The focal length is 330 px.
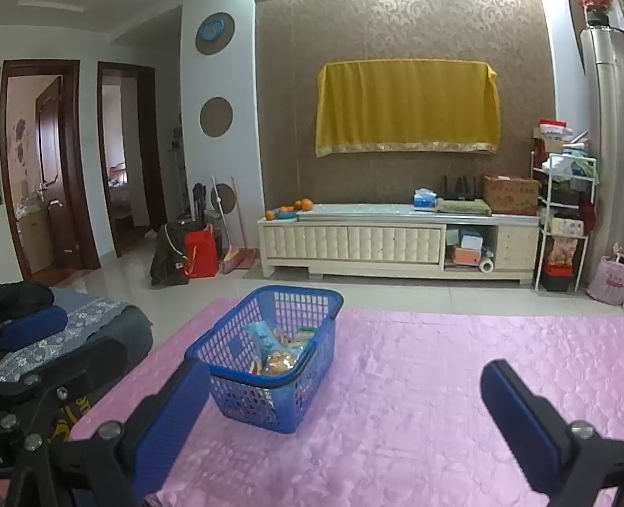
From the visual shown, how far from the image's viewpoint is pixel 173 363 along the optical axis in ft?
1.935

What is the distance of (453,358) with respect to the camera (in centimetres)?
53.5

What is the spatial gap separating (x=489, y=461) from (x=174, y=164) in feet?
12.299

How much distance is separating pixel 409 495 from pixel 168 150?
3.780 meters

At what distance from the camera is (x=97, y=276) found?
92.94 inches

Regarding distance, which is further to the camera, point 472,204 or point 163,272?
point 163,272

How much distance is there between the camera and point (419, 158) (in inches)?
74.89

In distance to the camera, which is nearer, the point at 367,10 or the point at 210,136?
the point at 367,10

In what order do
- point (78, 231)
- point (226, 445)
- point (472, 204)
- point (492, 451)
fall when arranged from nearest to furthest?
point (492, 451) → point (226, 445) → point (472, 204) → point (78, 231)

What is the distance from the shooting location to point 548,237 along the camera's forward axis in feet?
4.852

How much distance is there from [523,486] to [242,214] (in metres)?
2.295

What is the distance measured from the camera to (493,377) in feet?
0.302

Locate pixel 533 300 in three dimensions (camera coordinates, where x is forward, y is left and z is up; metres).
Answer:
(1.457, -1.204, -0.252)

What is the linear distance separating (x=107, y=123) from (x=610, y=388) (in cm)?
485.9

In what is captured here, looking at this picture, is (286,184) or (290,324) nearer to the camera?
(290,324)

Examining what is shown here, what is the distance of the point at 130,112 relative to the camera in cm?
325.2

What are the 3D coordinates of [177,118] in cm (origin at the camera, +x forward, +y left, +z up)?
(319.4, 154.1, 150.9)

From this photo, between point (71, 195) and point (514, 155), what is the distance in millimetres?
3574

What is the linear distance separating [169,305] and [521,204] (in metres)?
2.139

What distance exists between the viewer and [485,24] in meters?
1.460

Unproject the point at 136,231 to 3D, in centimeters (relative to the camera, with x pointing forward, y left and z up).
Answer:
(358.0, 218.1, 29.4)

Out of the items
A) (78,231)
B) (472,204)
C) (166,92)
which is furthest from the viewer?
(166,92)

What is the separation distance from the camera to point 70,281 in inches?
91.40
